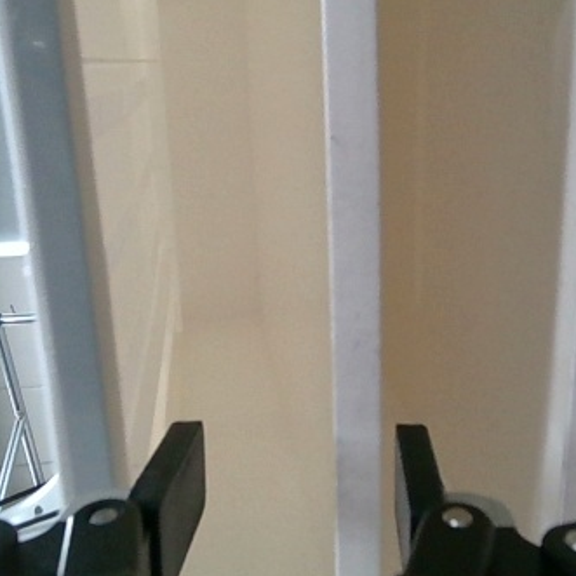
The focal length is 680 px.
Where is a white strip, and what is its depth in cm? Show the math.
Pixel: (350, 239)
Edge pixels: (328, 221), (380, 219)
Size in the image = √((380 − 328)² + (221 − 219)²) = 52 px
Real size ≈ 1.1 cm
Depth = focal length × real size ÷ size in the image = 680 × 1.1 ÷ 52 = 14.4 cm
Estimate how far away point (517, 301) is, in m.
0.225
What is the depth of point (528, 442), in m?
0.218
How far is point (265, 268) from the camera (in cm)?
51.1
